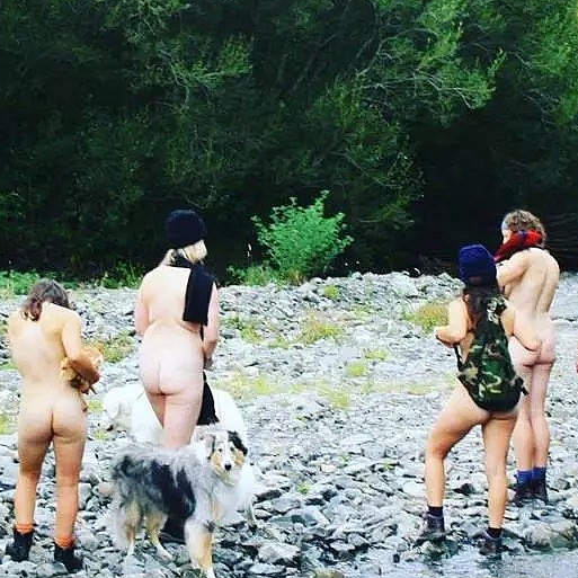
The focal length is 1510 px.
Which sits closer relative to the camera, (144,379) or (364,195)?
(144,379)

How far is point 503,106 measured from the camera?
101 feet

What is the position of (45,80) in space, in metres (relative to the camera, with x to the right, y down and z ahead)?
(-4.39, -3.76, 27.11)

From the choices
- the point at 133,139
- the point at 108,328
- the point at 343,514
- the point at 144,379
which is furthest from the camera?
the point at 133,139

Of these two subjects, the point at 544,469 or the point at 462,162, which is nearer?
the point at 544,469

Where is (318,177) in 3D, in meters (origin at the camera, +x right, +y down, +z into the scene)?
(0.54, -2.06, 27.85)

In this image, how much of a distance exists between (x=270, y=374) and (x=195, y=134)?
34.9 feet

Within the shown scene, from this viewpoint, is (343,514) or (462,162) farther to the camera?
(462,162)

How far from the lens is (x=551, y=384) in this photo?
54.0ft

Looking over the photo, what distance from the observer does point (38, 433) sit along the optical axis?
816 cm

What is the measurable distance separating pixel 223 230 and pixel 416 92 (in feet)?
14.6

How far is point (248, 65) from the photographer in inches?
1048

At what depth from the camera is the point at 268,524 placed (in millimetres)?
9653

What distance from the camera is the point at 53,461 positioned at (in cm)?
1092

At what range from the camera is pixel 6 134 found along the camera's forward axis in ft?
90.3

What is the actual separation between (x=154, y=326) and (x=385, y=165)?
20314 mm

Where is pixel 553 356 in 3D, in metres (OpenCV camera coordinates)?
(1.77, 0.45, 10.19)

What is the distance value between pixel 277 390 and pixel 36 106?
13420mm

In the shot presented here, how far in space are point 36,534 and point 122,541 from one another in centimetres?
69

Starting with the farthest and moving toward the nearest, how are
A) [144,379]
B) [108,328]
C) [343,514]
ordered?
[108,328] > [343,514] > [144,379]

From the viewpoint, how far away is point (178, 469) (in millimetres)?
8381

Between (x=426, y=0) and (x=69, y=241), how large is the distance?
811 centimetres

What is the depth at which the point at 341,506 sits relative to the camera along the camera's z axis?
1031cm
